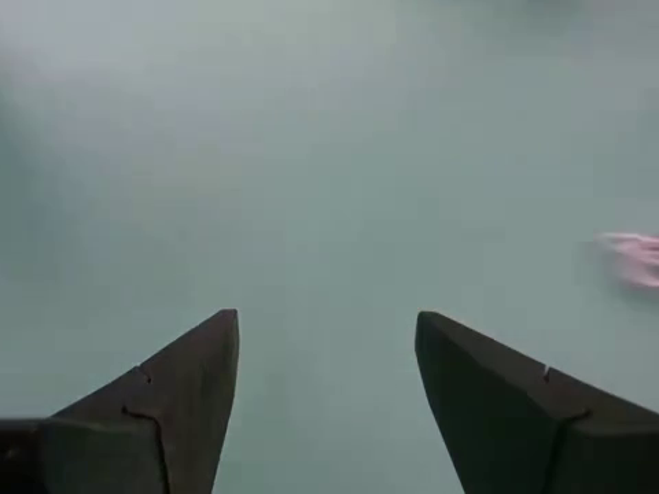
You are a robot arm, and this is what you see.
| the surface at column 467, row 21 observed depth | 38 centimeters |
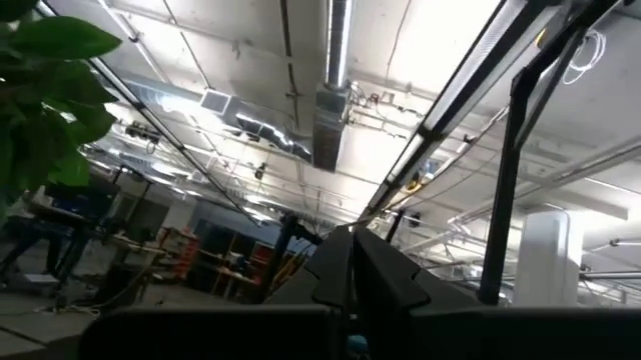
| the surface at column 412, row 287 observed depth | 6 centimeters |
